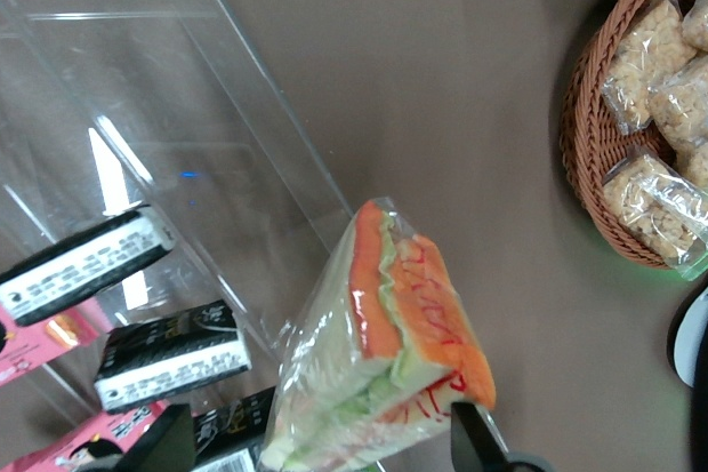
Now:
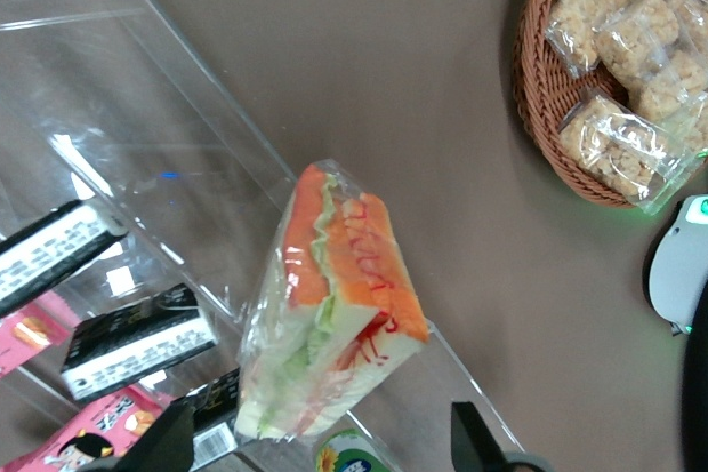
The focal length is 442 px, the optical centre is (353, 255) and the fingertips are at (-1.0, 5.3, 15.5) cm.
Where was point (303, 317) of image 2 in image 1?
[374, 368]
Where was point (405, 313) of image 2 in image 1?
[476, 375]
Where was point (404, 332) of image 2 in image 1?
[473, 395]
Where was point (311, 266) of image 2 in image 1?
[380, 314]
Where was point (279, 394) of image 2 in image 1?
[321, 435]
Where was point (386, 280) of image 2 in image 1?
[454, 334]
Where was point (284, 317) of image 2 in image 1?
[354, 365]
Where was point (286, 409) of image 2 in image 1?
[321, 449]
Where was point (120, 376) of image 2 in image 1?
[151, 391]
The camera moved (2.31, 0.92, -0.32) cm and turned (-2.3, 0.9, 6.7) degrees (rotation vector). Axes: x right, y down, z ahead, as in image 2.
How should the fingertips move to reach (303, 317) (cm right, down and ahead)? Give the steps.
Same point in image 1: (374, 368)
Lens distortion: small
With the camera's turn undone = (374, 368) rotated by (2.3, -0.9, -6.7) degrees = (379, 346)
Parallax in x = 379 - 303 = 76 px
Pixels from centre = 379 - 353 = 26 px
Depth = (focal length × move right - pixels from centre × move ahead) / parallax = (442 × 2.31 - 26 × (-0.32)) / 76 = (1021.02 - (-8.32)) / 76 = 1029.34 / 76 = 13.5 cm
Right of the camera = (x - centre x) × depth / focal length = (303 - 353) × 13.5 / 442 = -1.5 cm
Down from the camera = (y - centre y) × depth / focal length = (317 - 255) × 13.5 / 442 = 1.9 cm
Offset = (right, down, depth) - fingertips = (-1.5, 1.9, 13.5) - (-1.0, 5.3, 15.5) = (-0.5, -3.4, -2.0) cm
Would closing now pinch that exact spot? no
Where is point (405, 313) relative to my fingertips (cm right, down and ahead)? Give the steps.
Same point in image 1: (476, 375)
Lens distortion: small
With the camera's turn undone = (476, 375) rotated by (2.3, -0.9, -6.7) degrees = (479, 341)
Parallax in x = 479 - 405 = 74 px
Pixels from centre = 479 - 353 = 126 px
Depth = (focal length × move right - pixels from centre × move ahead) / parallax = (442 × 2.31 - 126 × (-0.32)) / 74 = (1021.02 - (-40.32)) / 74 = 1061.34 / 74 = 14.3 cm
Right of the camera = (x - centre x) × depth / focal length = (405 - 353) × 14.3 / 442 = 1.7 cm
Down from the camera = (y - centre y) × depth / focal length = (313 - 255) × 14.3 / 442 = 1.9 cm
Offset = (right, down, depth) - fingertips = (1.7, 1.9, 14.3) - (-1.0, 5.3, 15.5) = (2.7, -3.4, -1.2) cm
Would closing now pinch that exact spot? no
